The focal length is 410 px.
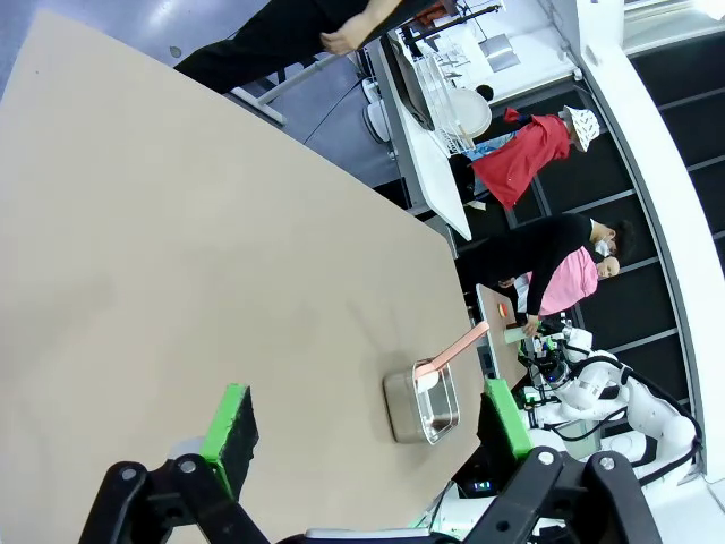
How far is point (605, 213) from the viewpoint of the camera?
14.020 feet

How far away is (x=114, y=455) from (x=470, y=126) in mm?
1691

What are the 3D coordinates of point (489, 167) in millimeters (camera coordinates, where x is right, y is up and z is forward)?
(685, 592, 2069)

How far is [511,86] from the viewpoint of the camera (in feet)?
16.624

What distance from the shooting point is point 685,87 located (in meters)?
3.712

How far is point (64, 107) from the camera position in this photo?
0.255m

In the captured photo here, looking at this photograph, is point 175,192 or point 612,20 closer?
point 175,192

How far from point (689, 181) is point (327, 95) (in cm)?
414.0

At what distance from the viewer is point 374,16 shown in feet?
3.177

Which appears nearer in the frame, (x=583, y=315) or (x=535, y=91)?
(x=583, y=315)

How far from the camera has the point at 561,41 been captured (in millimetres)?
4815

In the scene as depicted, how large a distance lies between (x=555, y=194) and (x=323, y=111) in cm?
322.7

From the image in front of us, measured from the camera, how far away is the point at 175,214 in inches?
13.61

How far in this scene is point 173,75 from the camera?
1.255 feet

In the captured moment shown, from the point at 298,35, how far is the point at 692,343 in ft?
15.191

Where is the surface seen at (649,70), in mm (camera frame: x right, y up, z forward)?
(3867, 2782, 4032)

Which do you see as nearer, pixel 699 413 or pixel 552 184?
pixel 699 413

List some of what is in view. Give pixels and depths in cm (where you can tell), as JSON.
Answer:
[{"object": "table", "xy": [171, 227], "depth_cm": 33.9}, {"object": "pan", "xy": [420, 406]}]
